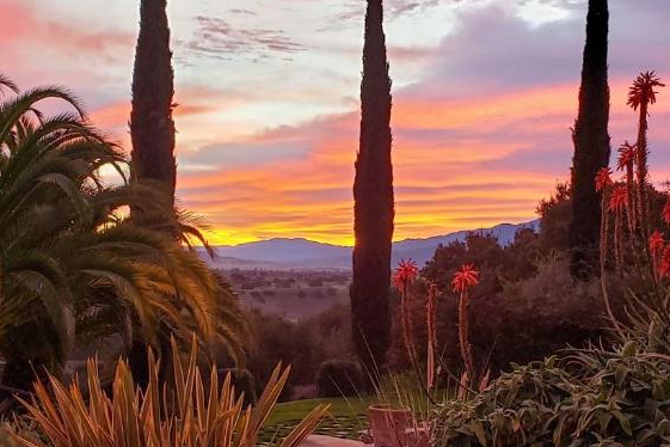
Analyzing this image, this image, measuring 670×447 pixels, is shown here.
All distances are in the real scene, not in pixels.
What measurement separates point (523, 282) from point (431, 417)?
16.5 metres

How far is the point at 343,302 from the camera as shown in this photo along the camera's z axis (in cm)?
3165

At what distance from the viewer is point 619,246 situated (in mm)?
5776

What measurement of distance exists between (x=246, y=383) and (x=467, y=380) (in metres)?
13.0

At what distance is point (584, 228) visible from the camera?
72.3 ft

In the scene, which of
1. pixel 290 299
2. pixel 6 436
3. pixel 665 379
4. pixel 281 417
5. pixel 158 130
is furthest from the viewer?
pixel 290 299

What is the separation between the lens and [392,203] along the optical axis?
25202mm

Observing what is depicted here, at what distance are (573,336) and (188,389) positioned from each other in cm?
1309

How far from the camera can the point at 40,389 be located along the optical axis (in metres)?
6.09

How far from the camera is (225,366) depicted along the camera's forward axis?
2098 centimetres

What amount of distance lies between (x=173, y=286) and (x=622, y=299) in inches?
304

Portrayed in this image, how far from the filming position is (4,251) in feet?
39.3

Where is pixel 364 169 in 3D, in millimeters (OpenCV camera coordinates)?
(714, -1306, 25147)

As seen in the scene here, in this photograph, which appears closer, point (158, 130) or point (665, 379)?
point (665, 379)

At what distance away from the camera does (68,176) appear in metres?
11.9

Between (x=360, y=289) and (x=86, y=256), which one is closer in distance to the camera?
(x=86, y=256)

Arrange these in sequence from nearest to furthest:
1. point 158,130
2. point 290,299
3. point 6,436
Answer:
point 6,436 → point 158,130 → point 290,299

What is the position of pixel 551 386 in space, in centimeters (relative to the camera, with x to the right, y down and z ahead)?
(89, 68, 428)

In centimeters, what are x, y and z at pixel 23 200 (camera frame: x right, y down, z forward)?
(-364, -27, 1190)

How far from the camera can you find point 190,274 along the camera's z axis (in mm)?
12469

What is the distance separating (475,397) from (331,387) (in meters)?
16.7

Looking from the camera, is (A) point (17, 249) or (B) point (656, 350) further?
(A) point (17, 249)

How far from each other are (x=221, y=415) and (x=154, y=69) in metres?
18.0
